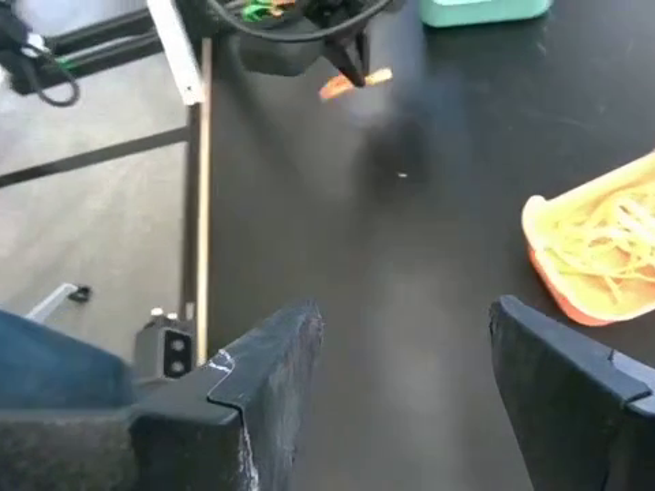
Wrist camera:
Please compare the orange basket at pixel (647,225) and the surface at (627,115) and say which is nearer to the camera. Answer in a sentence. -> Comparing the orange basket at pixel (647,225) with the surface at (627,115), the nearer to the camera is the orange basket at pixel (647,225).
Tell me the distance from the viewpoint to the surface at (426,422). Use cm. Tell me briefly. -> The surface at (426,422) is at a depth of 32.8 cm.
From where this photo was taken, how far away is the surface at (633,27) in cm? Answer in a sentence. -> The estimated depth of the surface at (633,27) from the camera is 40.8 cm.
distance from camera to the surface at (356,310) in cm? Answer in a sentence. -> From the look of it, the surface at (356,310) is 38.1 cm from the camera.
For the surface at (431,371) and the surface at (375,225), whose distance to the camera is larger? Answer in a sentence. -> In terms of distance to the camera, between the surface at (431,371) and the surface at (375,225) the larger belongs to the surface at (375,225).
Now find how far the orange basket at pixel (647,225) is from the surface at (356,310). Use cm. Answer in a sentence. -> The 3D distance between the surface at (356,310) and the orange basket at pixel (647,225) comes to 23.7 cm.
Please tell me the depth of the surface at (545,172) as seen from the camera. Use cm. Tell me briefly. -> The scene depth at the surface at (545,172) is 37.6 cm.
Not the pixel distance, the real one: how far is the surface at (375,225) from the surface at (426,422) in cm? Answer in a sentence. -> The direct distance between the surface at (375,225) and the surface at (426,422) works out to 17.4 cm.
